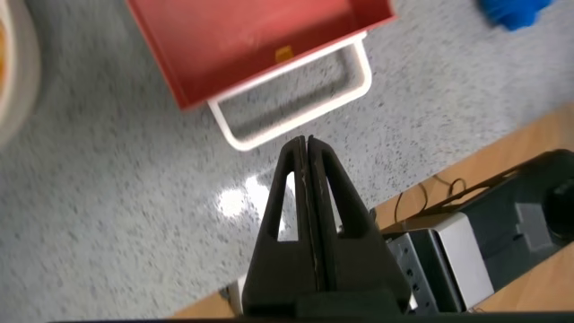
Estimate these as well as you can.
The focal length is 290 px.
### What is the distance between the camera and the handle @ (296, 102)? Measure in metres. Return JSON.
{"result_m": 0.295}

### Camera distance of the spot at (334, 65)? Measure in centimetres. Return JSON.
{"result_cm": 29.8}

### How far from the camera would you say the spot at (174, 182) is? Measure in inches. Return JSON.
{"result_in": 11.0}

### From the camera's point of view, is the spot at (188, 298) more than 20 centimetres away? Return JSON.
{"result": true}

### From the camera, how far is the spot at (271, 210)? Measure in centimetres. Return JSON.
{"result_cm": 9.4}

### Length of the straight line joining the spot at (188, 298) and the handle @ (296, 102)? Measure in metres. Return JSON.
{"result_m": 0.231}

